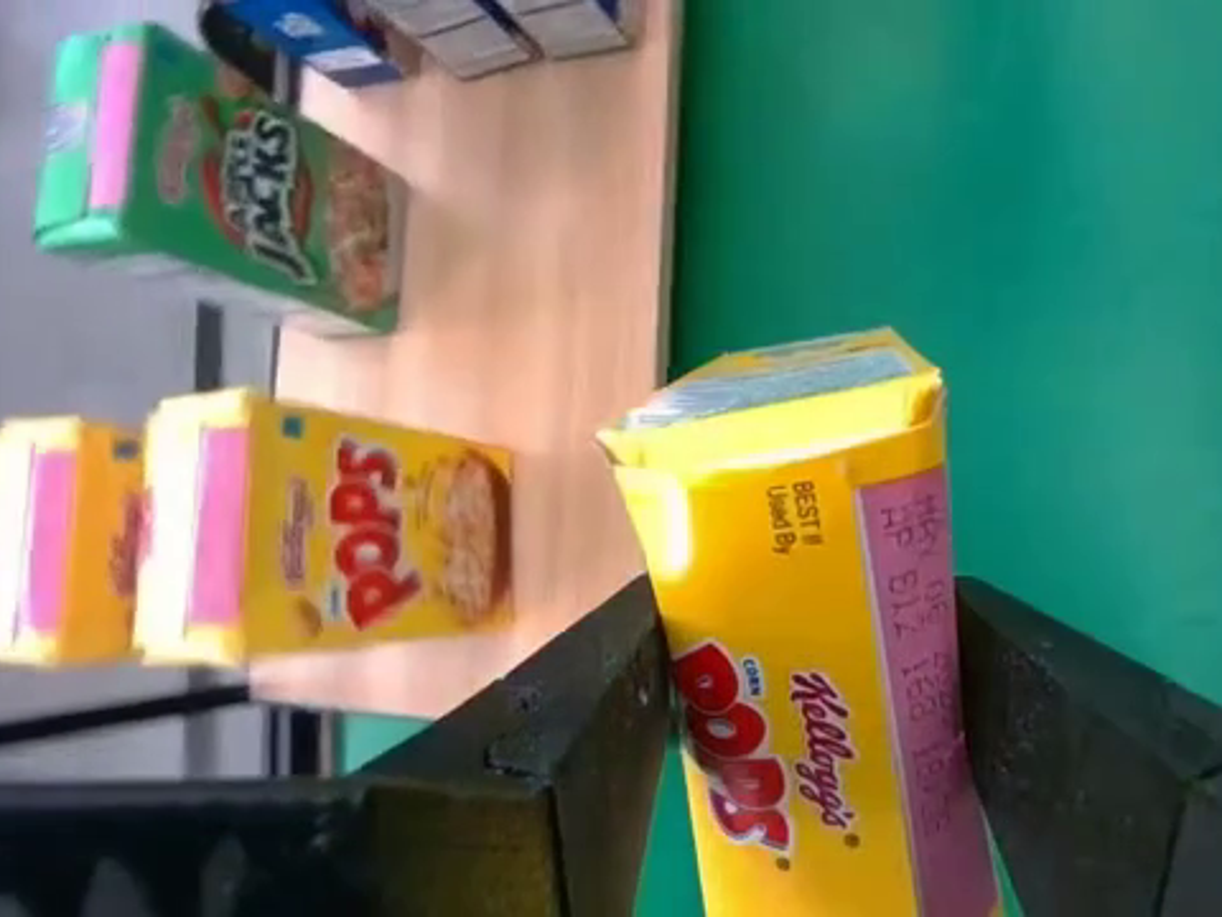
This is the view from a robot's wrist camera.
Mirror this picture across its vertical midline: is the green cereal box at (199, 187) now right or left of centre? right
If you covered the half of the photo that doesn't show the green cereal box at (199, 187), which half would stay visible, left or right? left
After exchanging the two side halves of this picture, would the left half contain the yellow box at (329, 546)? no
